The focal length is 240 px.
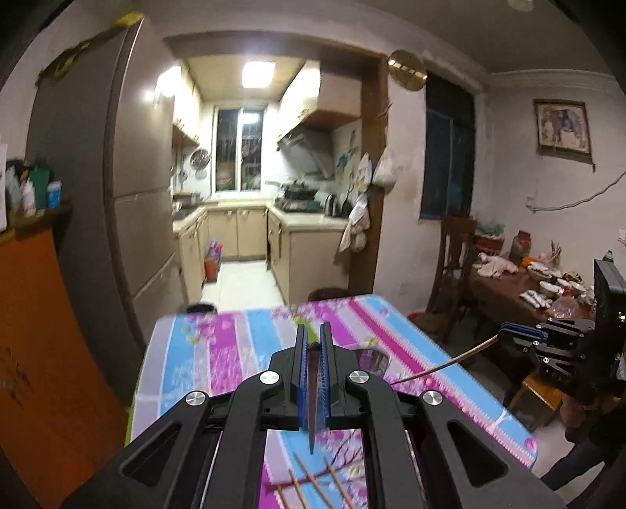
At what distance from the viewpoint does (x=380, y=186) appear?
5.062 ft

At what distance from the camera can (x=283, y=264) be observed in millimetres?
2134

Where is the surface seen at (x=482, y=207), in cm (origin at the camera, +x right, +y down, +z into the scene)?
(173.0, -59.8, 194.2)

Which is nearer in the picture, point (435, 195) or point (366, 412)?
point (366, 412)

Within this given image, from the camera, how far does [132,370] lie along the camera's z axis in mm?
746

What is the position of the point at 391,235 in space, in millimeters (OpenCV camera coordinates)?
(575, -230, 1677)

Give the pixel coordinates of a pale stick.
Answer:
(442,366)

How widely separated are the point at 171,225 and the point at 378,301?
1.08 m

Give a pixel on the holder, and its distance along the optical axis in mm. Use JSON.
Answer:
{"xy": [374, 358], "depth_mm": 389}

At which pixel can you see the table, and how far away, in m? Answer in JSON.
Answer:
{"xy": [235, 352], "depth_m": 0.558}

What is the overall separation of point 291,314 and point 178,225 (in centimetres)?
147.3

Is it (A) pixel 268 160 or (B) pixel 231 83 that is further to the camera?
(A) pixel 268 160

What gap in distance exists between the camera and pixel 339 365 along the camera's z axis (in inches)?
3.57

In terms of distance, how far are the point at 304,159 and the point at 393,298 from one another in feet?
5.75

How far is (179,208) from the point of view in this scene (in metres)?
2.52

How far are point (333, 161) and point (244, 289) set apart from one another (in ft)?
5.33

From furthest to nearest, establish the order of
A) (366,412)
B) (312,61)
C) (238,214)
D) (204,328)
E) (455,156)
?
(238,214) > (455,156) > (312,61) > (204,328) > (366,412)

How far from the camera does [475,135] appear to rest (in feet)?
5.72

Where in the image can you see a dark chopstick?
[311,407]

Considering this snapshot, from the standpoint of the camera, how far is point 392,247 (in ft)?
5.64

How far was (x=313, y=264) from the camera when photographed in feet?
6.25
